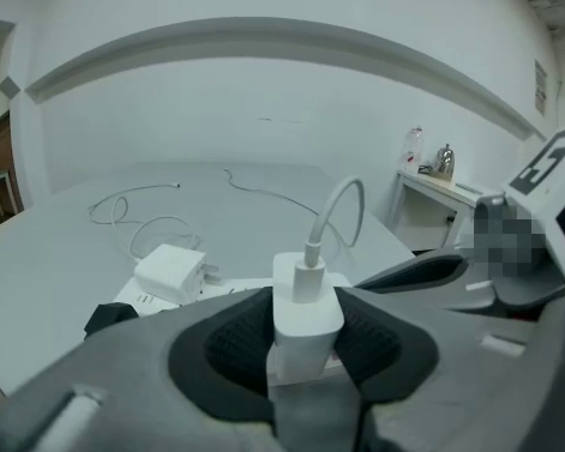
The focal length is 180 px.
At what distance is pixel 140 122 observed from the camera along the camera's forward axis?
91.5cm

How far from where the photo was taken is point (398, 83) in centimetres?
76.7

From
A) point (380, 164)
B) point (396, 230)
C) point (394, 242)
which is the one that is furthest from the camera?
point (396, 230)

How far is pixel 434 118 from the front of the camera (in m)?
0.844

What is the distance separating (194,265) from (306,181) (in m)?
0.556

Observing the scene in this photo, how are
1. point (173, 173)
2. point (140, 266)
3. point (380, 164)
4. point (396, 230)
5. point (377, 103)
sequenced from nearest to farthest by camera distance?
point (140, 266), point (173, 173), point (377, 103), point (380, 164), point (396, 230)

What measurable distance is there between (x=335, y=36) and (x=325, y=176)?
2.652 feet

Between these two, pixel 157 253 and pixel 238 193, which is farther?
pixel 238 193

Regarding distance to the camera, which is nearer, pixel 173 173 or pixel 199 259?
pixel 199 259

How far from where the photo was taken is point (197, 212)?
0.378m

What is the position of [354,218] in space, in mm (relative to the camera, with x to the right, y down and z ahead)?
(158, -14, 378)

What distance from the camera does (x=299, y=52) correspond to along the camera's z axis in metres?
0.730

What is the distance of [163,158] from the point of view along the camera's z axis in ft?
3.365

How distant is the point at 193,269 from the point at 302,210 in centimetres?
30.1

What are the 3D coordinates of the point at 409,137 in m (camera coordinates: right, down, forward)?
(0.820, -0.564, 0.916)

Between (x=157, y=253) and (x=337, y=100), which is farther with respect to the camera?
(x=337, y=100)

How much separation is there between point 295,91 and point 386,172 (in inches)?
30.38

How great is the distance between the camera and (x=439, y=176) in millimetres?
893

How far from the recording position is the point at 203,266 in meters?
0.163

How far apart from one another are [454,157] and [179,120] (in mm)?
1776

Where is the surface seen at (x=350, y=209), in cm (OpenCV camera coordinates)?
(16.8, -4.0, 42.5)

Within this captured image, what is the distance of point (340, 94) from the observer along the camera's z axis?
0.835m

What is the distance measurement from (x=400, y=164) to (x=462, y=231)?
2.013 feet
